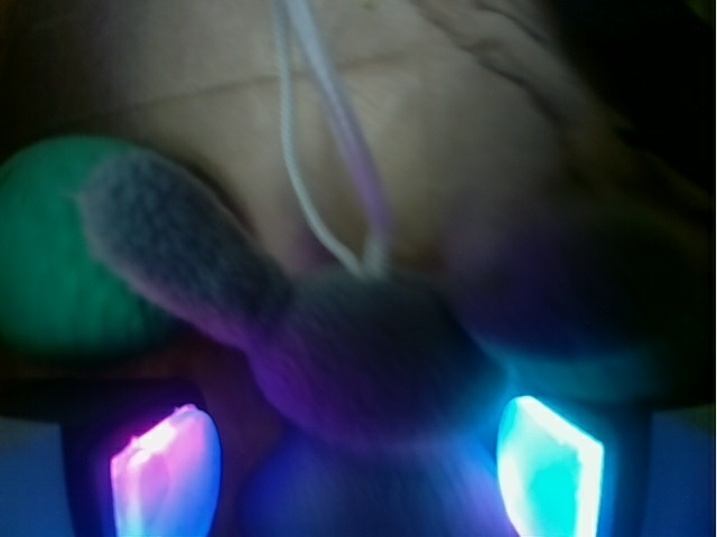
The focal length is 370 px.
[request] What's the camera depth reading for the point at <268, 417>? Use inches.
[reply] 3.4 in
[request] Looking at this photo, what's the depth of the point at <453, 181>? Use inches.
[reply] 2.5 in
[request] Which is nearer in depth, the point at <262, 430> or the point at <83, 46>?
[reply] the point at <83, 46>
